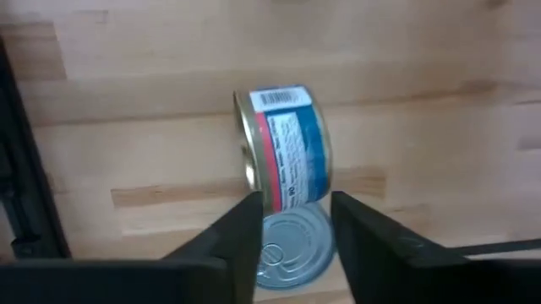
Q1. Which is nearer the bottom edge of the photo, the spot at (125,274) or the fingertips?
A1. the spot at (125,274)

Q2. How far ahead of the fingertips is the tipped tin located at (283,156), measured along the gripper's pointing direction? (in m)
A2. roughly 0.030 m

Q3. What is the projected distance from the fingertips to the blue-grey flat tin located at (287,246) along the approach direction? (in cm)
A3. roughly 8.6 cm

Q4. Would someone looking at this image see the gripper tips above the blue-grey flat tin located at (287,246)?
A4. yes

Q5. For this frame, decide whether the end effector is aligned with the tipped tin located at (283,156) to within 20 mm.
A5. yes

